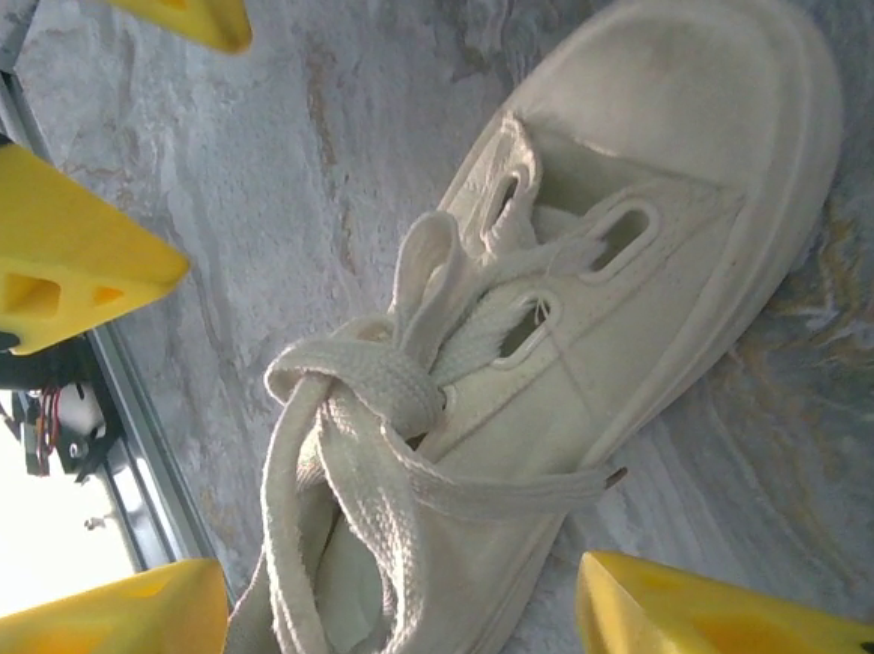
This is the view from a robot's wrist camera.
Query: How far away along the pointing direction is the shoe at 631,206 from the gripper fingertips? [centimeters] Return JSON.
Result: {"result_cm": 7}
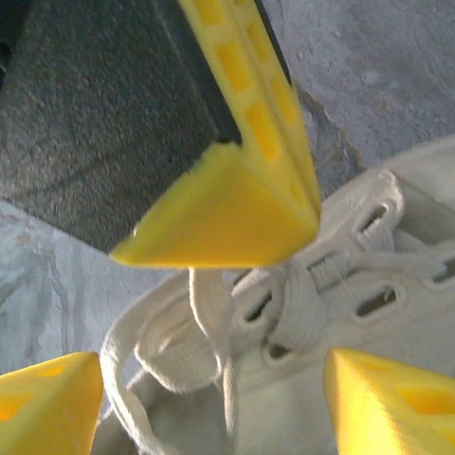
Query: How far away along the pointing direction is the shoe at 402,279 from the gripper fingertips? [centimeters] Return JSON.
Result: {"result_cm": 4}
